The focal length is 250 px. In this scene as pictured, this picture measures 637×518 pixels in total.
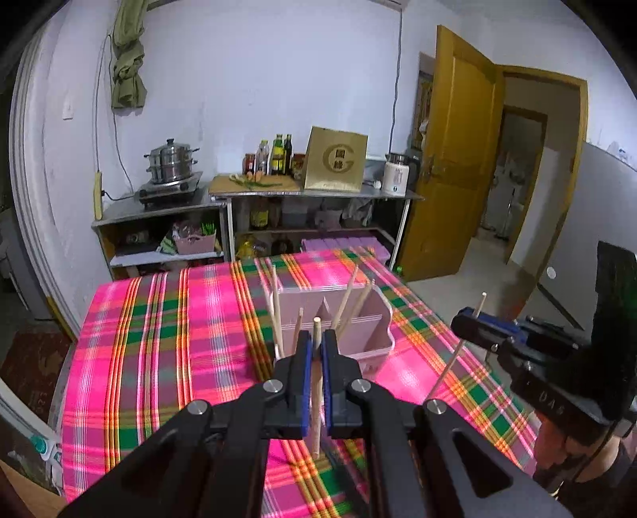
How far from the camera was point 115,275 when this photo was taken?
1.040 m

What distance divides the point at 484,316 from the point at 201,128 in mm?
1577

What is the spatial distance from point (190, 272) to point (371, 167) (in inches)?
49.23

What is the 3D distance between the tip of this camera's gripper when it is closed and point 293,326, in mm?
164

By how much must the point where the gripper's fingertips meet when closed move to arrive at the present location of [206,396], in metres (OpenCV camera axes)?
(-0.160, 0.147, 0.175)

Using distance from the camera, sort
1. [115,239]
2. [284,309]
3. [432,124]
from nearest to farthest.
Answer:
[284,309] → [115,239] → [432,124]

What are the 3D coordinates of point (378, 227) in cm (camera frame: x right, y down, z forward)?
(44.6, -32.6, 168.0)

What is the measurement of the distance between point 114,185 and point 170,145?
0.456m

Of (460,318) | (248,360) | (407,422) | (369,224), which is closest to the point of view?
(407,422)

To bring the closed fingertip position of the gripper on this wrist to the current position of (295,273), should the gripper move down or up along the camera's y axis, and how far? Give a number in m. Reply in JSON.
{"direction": "up", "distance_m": 0.036}

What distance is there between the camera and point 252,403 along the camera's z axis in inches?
2.75

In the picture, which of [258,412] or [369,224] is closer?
[258,412]

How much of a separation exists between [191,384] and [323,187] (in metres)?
1.085

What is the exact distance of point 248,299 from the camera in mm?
498

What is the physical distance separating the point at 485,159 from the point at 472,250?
147.4 cm

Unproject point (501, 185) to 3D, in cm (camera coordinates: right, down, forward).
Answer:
(283.9, -134.2, 274.3)

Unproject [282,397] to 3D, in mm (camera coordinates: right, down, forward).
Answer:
(-11, 43, 77)

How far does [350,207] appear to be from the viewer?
1578 mm

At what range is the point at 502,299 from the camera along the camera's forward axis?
70.25 inches

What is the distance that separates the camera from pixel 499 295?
184.5 cm

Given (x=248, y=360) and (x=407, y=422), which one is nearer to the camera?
(x=407, y=422)

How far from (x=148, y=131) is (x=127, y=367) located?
1439 mm

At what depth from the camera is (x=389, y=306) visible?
30.6 centimetres

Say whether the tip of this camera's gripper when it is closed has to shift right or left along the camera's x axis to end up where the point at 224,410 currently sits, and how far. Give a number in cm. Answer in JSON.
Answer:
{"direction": "left", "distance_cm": 2.9}

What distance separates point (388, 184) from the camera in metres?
1.275

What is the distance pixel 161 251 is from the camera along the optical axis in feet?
3.676

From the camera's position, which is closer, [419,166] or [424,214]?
[419,166]
